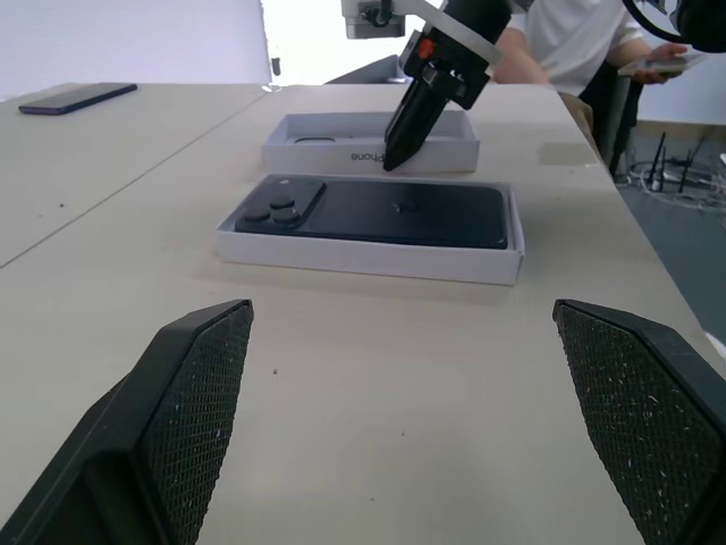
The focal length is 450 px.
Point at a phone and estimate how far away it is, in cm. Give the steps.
Position in the image: (64, 102)
Opposite edges: (28, 114), (126, 84)
Size in pixels = √((126 − 28)² + (114 − 84)²) = 102 px
Physical size ≈ 14.2 cm
Distance = focal length × physical size / size in pixels = 450 × 14.2 / 102 = 62.6 cm
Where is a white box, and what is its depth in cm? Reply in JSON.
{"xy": [334, 153], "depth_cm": 35.2}
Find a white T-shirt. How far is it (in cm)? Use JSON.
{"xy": [571, 34], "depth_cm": 99.9}
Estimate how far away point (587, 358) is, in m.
0.090
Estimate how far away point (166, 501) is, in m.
0.061
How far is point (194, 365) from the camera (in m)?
0.071
